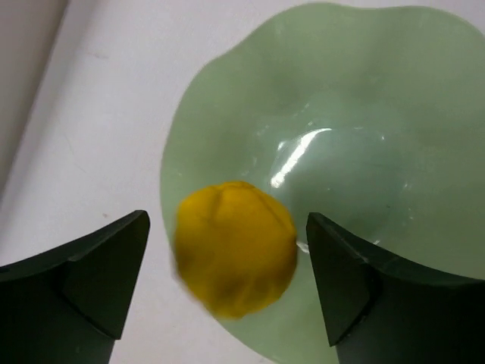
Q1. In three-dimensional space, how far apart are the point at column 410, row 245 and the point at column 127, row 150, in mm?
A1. ~271 millimetres

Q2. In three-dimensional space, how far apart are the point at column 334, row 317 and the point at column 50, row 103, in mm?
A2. ~390 millimetres

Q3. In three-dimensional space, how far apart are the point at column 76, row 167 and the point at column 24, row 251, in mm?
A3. ~171 millimetres

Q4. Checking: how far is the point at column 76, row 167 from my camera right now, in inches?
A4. ~13.7 inches

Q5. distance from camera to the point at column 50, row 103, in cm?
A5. ~35.7 centimetres

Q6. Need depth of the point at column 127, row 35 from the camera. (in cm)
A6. ~29.6 centimetres

